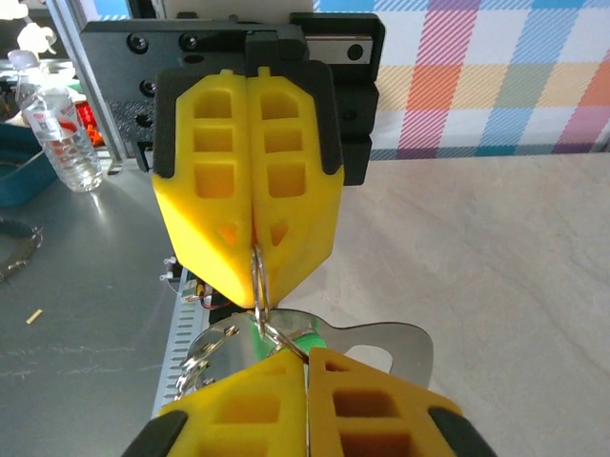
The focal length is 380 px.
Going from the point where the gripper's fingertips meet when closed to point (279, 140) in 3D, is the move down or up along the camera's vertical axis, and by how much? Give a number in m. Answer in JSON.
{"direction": "up", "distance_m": 0.060}

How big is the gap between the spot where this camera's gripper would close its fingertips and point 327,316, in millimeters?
402

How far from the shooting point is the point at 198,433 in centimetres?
5.8

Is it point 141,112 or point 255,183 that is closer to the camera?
point 255,183

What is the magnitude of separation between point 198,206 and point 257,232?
0.016 m

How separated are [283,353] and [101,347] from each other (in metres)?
0.449

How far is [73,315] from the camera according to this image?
1.578 feet

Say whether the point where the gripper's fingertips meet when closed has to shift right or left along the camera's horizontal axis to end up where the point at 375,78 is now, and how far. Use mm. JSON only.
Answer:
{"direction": "right", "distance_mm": 28}

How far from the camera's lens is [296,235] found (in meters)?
0.093

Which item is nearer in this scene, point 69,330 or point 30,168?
point 69,330

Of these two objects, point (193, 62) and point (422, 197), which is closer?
point (193, 62)

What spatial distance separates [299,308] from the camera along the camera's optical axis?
19.40 inches

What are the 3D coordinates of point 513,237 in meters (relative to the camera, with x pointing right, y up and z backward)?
(0.334, -0.012, -0.585)

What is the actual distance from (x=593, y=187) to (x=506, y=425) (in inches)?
20.20

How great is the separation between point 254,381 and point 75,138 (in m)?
0.665

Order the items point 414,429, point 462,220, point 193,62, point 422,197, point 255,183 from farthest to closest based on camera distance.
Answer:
point 422,197
point 462,220
point 193,62
point 255,183
point 414,429

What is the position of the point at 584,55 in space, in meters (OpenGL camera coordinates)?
(0.517, 0.317, -0.676)

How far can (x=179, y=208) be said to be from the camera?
0.092 m

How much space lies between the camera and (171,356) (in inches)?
17.43

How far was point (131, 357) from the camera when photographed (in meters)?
0.441

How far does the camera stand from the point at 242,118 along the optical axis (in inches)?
4.02

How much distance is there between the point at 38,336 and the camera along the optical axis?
0.460 metres

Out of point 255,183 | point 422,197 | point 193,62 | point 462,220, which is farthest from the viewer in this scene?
point 422,197

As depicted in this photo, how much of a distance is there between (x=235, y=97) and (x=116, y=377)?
0.426 meters

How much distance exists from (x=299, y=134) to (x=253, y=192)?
0.87 inches

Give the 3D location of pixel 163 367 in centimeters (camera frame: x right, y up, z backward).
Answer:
(-16.0, -16.0, -43.4)

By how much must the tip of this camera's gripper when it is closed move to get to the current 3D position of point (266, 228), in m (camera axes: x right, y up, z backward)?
(-0.010, 0.035, 0.000)
